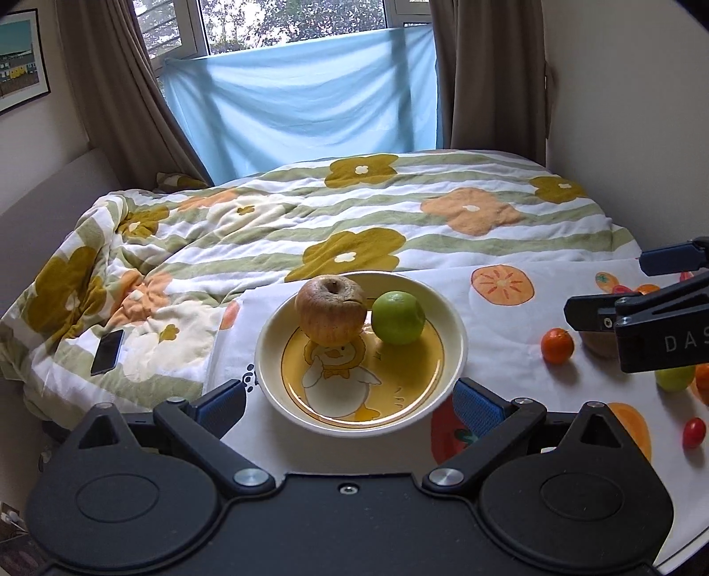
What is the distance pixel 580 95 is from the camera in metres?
0.871

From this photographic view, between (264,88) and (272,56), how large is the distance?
0.170 m

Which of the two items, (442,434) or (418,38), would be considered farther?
(418,38)

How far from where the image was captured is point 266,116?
1364 mm

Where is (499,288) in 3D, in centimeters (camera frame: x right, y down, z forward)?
(18.6, -2.4, 38.2)

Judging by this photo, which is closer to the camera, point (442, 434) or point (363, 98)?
point (442, 434)

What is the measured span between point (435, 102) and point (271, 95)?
2.601ft

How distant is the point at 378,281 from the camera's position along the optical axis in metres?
0.374

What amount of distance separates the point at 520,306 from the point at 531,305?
0.057 feet

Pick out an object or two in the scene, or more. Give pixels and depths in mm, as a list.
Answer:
- flowered quilt (354, 212): 940 mm
- plate (456, 341): 298 mm

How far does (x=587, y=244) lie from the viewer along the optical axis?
700 mm

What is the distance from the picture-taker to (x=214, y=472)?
0.059 m

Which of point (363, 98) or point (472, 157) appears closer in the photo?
point (472, 157)

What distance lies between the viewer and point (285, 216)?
1.001 m

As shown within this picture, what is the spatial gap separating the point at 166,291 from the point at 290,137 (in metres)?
1.031

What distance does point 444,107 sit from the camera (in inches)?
50.54

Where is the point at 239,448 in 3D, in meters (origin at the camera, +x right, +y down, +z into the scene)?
(-0.100, 0.128, 0.270)

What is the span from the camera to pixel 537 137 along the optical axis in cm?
123.0
